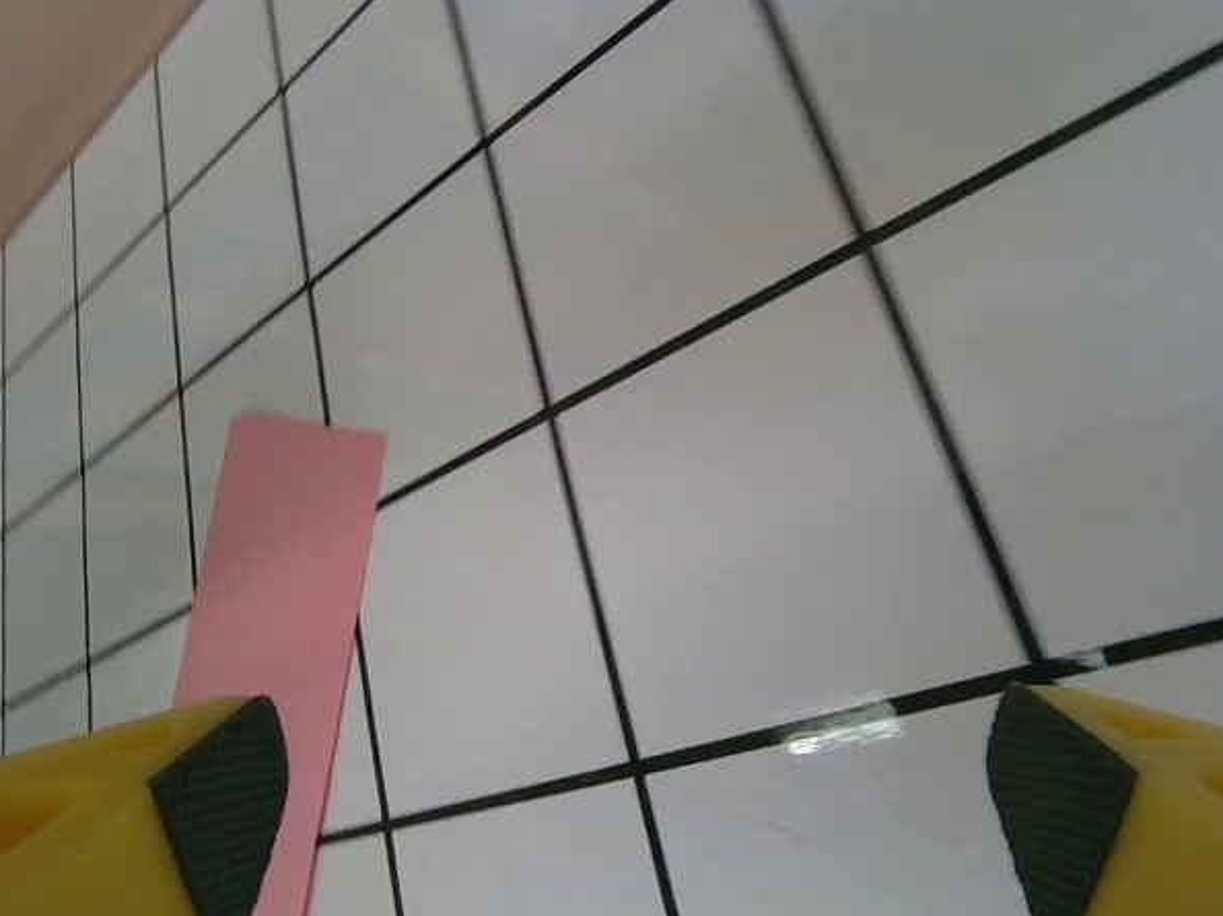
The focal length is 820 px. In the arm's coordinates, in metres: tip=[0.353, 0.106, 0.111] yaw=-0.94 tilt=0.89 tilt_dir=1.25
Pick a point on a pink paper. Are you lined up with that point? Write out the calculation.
Pink paper: at (283, 571)
Going straight down, the gripper lands at: (909, 678)
Error right in the picture ≈ -0.228 m
Error up in the picture ≈ 0.033 m
Picture right, in the arm's axes = (cos(yaw), sin(yaw)) = (cos(-0.94), sin(-0.94)) = (0.590, -0.808)
Picture up, in the arm's axes = (-sin(yaw), cos(yaw)) = (0.808, 0.590)
Move = error right · picture right + error up · picture up = -0.228 · (0.590, -0.808) + 0.033 · (0.808, 0.590) = (-0.108, 0.204) m
New position = tip + move = (0.353, 0.106) + (-0.108, 0.204) = (0.245, 0.310) m
Distance to move = √((-0.108)² + 0.204²) = 0.231 m
Lined up (within 0.02 m)? 0.231 ≥ 0.02, so no
